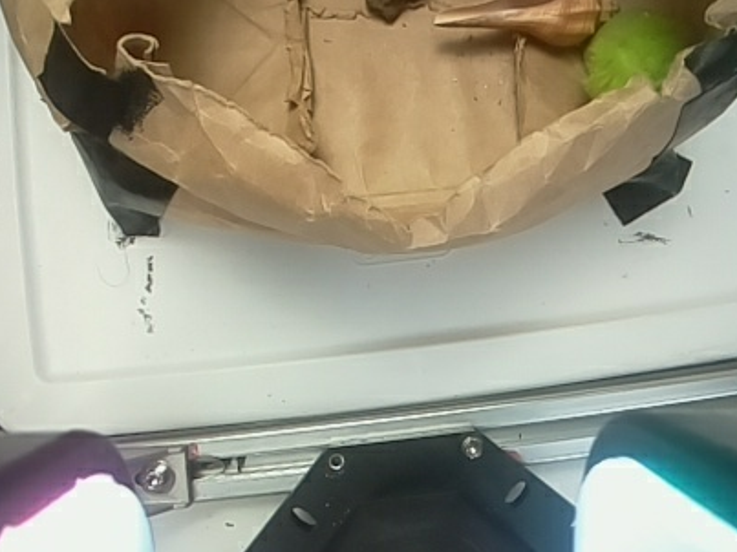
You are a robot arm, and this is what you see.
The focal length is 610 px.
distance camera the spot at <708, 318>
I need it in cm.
28.4 centimetres
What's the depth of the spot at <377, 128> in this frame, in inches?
11.2 inches
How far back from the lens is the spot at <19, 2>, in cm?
16.9 centimetres
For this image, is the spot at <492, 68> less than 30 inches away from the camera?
Yes
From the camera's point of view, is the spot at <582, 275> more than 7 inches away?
Yes
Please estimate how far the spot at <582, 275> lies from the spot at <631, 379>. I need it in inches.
2.1 inches
